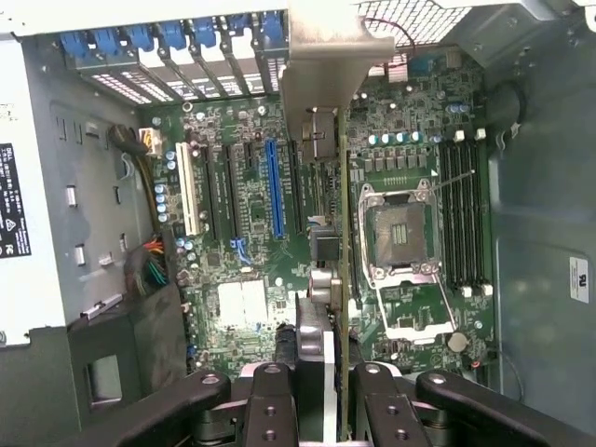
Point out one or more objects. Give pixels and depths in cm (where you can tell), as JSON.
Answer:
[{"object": "gpu", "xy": [344, 270]}, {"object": "bare CPU socket", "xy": [399, 237], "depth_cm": 35.6}]

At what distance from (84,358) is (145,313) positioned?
0.05m

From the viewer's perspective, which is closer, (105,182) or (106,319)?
(106,319)

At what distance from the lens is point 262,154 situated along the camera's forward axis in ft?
1.14

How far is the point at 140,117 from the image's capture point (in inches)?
13.55

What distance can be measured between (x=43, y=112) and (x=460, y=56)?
32.2 centimetres

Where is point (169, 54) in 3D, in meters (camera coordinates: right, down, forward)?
(-0.083, -0.113, 0.237)

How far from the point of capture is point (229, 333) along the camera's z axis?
36.4 cm

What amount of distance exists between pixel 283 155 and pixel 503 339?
0.28 m

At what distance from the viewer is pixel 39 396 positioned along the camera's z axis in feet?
0.71

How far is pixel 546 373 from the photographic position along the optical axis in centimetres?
29.2

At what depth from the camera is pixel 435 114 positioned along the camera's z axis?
0.35m

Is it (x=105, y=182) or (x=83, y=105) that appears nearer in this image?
(x=83, y=105)

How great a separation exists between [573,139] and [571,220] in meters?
0.05

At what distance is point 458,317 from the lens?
36.5 centimetres

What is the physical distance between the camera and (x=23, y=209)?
20.8 cm

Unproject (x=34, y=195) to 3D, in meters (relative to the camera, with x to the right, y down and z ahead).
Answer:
(-0.151, -0.019, 0.208)

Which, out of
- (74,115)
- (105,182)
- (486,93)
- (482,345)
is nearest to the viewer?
(74,115)
